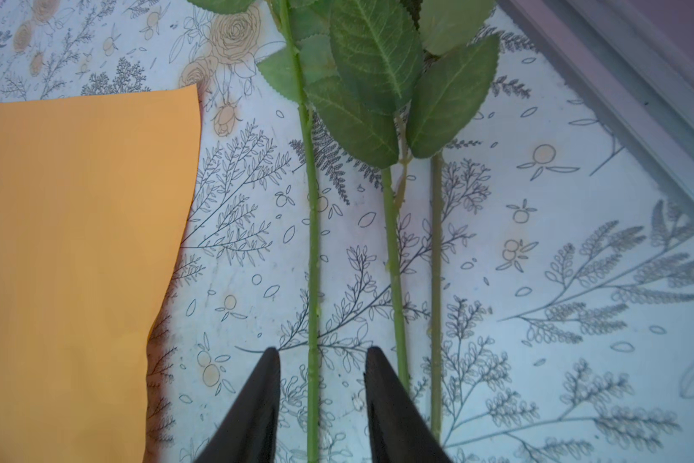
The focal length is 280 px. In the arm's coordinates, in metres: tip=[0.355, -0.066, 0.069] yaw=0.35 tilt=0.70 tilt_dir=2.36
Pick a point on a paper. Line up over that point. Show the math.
Paper: at (58, 185)
Where the gripper would land: (354, 324)
Gap right in the image ≈ -0.242 m
Gap up in the image ≈ 0.085 m
Image right, in the arm's axes = (cos(yaw), sin(yaw)) = (cos(0.35), sin(0.35)) = (0.939, 0.343)
Image up, in the arm's axes = (-sin(yaw), cos(yaw)) = (-0.343, 0.939)
Move = gap right × image right + gap up × image up = -0.242 × (0.939, 0.343) + 0.085 × (-0.343, 0.939) = (-0.256, -0.003) m
New position = tip + move = (0.355, -0.066) + (-0.256, -0.003) = (0.099, -0.069) m
Length of the move = √((-0.256)² + (-0.003)²) = 0.256 m
Lined up before moving (within 0.02 m)? 0.256 ≥ 0.02, so no
